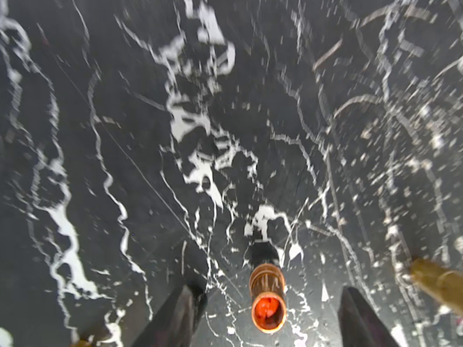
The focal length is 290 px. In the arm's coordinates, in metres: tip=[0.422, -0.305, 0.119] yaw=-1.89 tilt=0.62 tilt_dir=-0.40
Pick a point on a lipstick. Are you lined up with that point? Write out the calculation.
Lipstick: pixel (267, 302)
Going straight down, the gripper lands at: (261, 243)
Gap right in the picture ≈ 0.001 m
Gap up in the picture ≈ -0.013 m
Picture right, in the arm's axes = (cos(yaw), sin(yaw)) = (cos(-1.89), sin(-1.89)) = (-0.314, -0.949)
Picture up, in the arm's axes = (-sin(yaw), cos(yaw)) = (0.949, -0.314)
Move = gap right × picture right + gap up × picture up = 0.001 × (-0.314, -0.949) + (-0.013) × (0.949, -0.314) = (-0.013, 0.003) m
Goal = tip + move = (0.422, -0.305) + (-0.013, 0.003) = (0.409, -0.302) m
Length of the move = √((-0.013)² + 0.003²) = 0.013 m
Lined up (within 0.02 m)? 0.013 < 0.02, so yes
